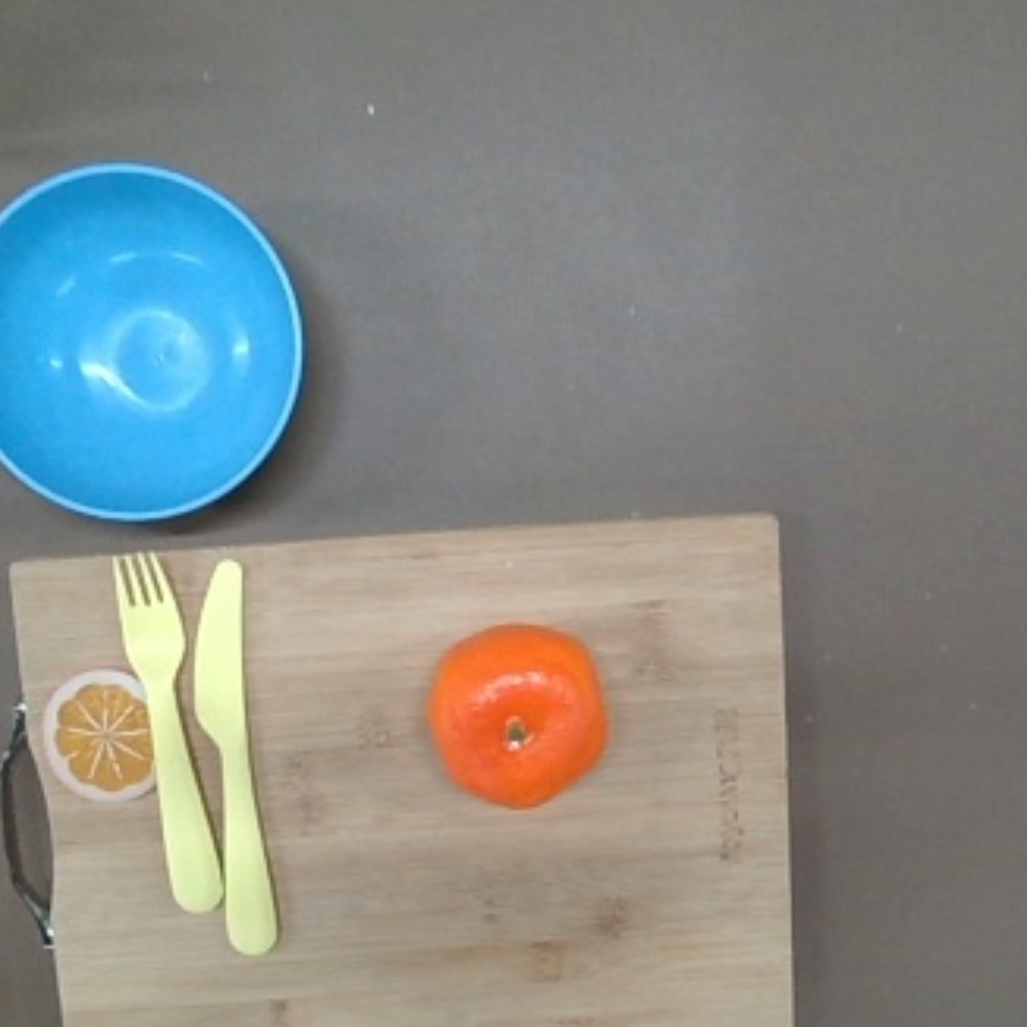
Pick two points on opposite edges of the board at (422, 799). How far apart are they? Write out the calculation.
Real size ≈ 32.3 cm
Endpoints: (52, 825), (785, 774)
Apparent size = √((785 − 52)² + (825 − 774)²) = 735 px
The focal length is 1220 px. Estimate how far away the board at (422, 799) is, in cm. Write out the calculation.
Distance = focal length × real size / apparent size = 1220 × 32.3 / 735 = 53.6 cm
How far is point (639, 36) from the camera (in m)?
0.508
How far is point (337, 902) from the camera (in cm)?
54.0
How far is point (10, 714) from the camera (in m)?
0.540
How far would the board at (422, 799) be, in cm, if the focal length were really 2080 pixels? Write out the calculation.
Distance = focal length × real size / apparent size = 2080 × 32.3 / 735 = 91.4 cm
